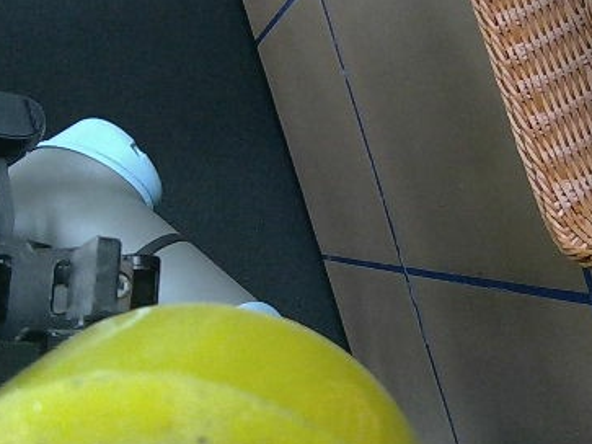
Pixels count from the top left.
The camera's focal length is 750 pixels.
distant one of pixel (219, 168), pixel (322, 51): Pixel (219, 168).
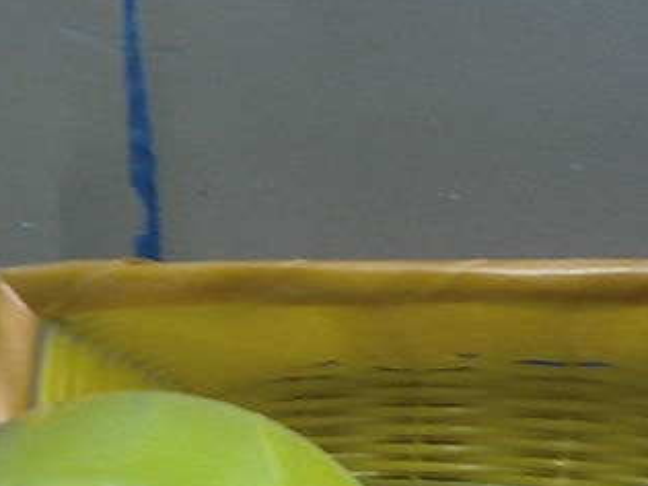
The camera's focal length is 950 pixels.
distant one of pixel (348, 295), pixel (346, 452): Pixel (346, 452).
